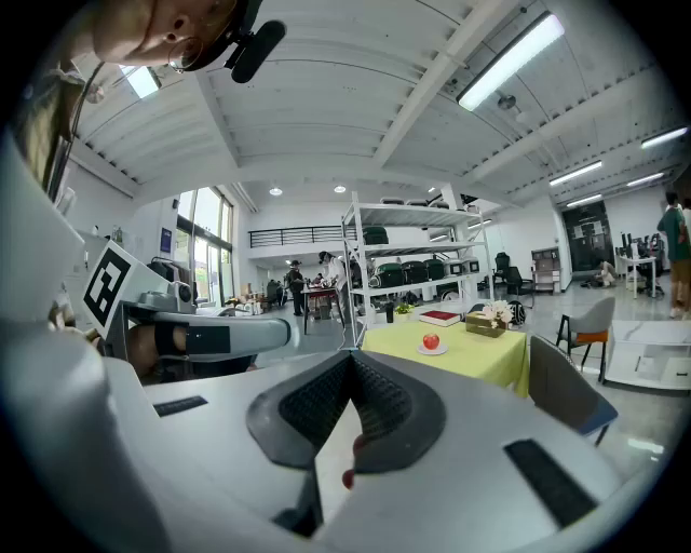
[request] I'm trying to figure out if the tissue box or the spot at pixel (295, 169) is closer to the camera. Which? (Use 'can't see it' if it's out of view.)
[reply] The tissue box is the nearer one.
[request] Can you see whether the spot at pixel (489, 355) or the spot at pixel (294, 280) is farther from the camera?
[reply] Looks like the spot at pixel (294, 280).
[request] Locate the book and estimate the distance from the camera (m). (Use 'can't see it' if it's out of view.)
[reply] (441, 319), 1.0 m
[request] At what distance from the camera does the spot at pixel (365, 196) appear, in m? No need to be exact.
[reply] The camera is 6.1 m from the spot at pixel (365, 196).
